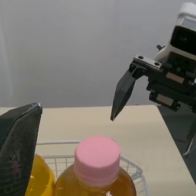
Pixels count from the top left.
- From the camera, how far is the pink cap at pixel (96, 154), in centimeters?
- Looks like 15.7 centimeters.
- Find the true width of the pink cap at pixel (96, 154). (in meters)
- 0.030 meters or so.
